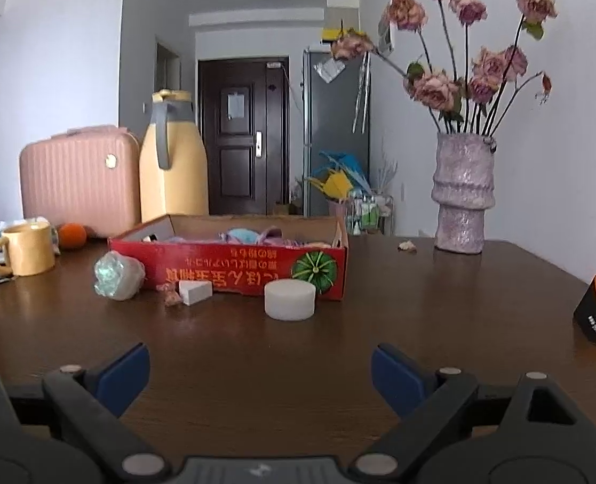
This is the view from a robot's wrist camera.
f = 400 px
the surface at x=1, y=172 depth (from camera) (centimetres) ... 284.1
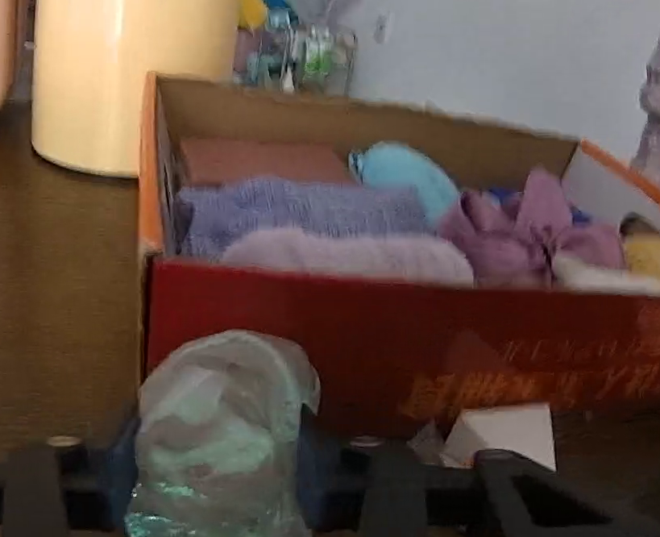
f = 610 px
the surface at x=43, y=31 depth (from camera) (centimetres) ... 33.0
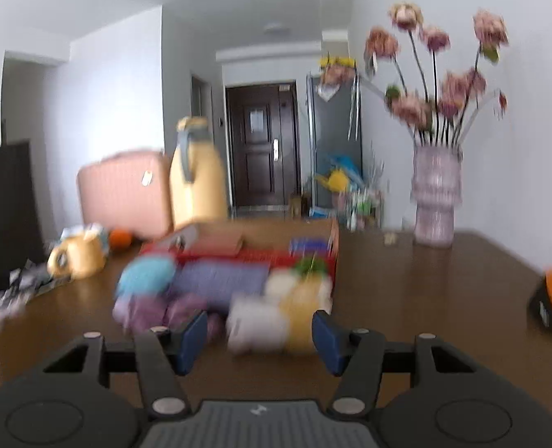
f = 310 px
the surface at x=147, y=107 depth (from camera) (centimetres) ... 279.1
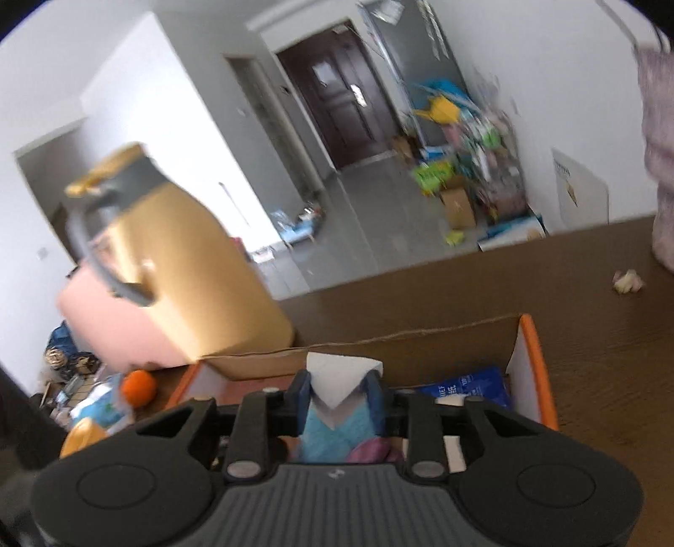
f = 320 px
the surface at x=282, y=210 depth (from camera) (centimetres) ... 293.8
